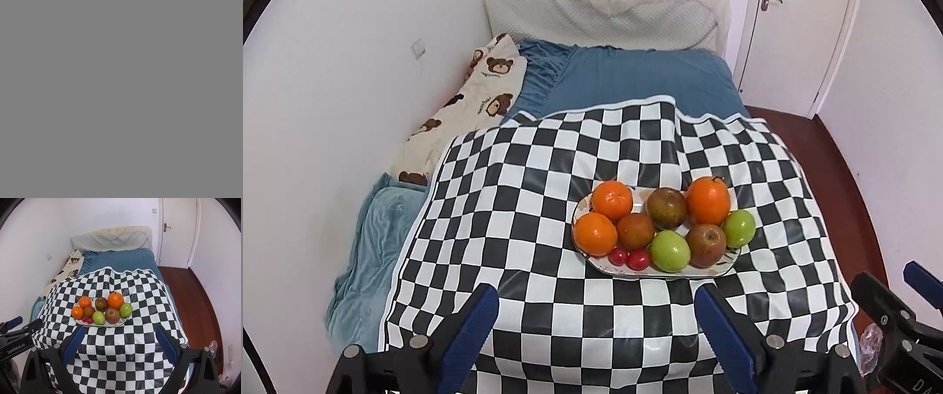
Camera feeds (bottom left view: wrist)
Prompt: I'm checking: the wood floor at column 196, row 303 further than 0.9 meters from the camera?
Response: yes

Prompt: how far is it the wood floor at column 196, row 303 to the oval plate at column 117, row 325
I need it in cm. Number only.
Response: 154.4

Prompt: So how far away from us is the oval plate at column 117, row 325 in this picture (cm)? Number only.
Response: 38.0

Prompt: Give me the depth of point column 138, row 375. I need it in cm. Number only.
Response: 26.7

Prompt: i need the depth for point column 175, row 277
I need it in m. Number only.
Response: 1.614

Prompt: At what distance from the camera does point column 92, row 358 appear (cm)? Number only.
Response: 31.1

